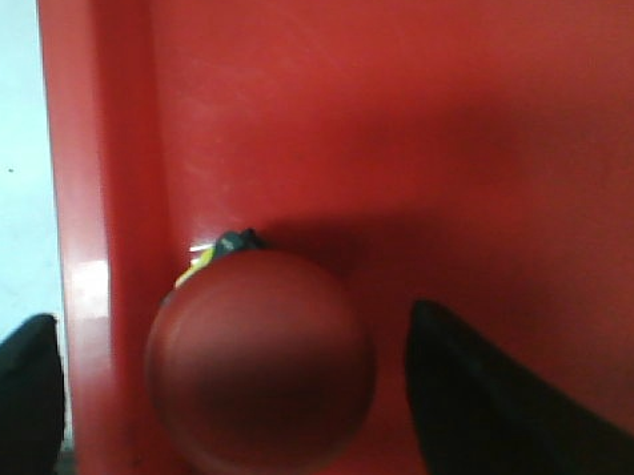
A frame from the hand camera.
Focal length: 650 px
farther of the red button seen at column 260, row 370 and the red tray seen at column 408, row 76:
the red tray
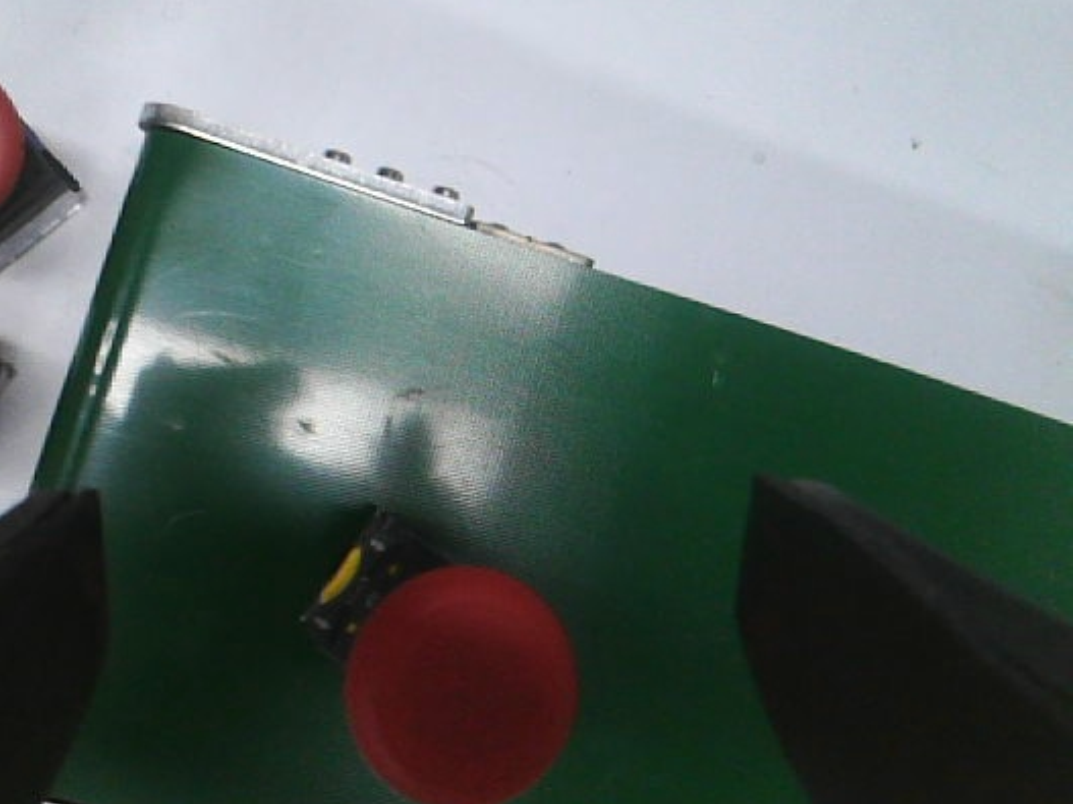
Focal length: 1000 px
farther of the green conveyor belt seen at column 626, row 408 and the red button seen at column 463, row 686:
the green conveyor belt
